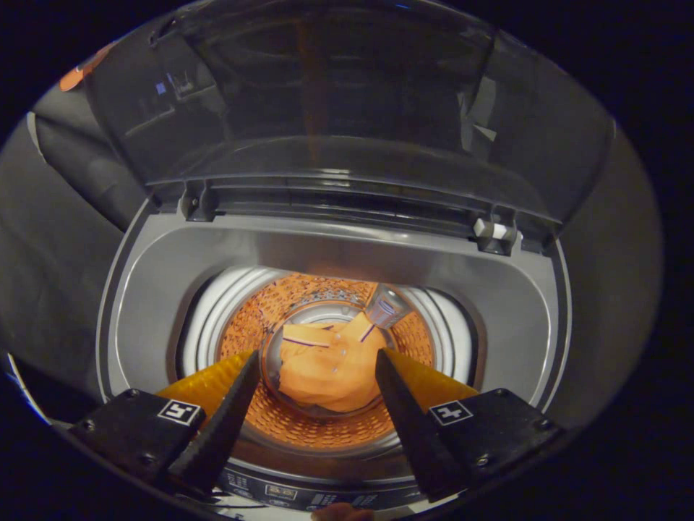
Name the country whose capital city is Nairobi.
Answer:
Kenya
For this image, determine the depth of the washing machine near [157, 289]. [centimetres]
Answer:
15.2
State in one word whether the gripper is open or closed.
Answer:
Open
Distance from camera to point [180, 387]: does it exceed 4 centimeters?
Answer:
Yes.
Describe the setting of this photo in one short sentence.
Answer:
The camera is looking down into an open top-loading washing machine in a dark area.
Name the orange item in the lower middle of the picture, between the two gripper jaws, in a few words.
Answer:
A piece of orange clothing
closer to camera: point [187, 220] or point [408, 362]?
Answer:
point [408, 362]
